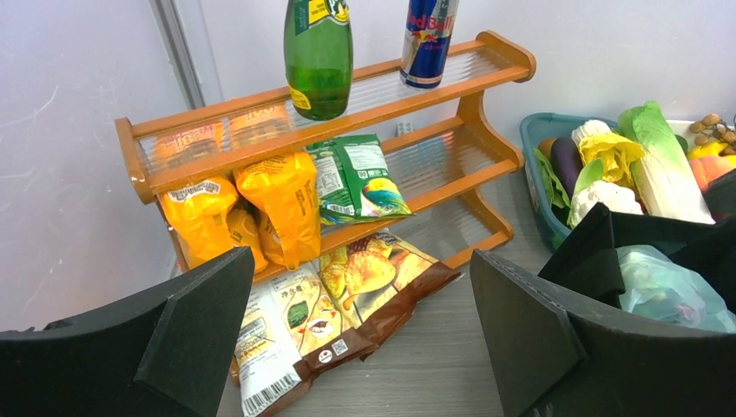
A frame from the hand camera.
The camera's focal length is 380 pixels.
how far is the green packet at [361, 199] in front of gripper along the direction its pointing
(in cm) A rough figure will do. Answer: 23 cm
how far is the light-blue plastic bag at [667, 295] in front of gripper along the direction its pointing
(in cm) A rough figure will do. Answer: 4 cm
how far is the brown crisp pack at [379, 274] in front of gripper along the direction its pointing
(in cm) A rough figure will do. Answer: 18 cm
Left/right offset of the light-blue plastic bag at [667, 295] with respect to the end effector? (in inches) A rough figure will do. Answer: 9 in right
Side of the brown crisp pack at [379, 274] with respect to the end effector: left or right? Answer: Right
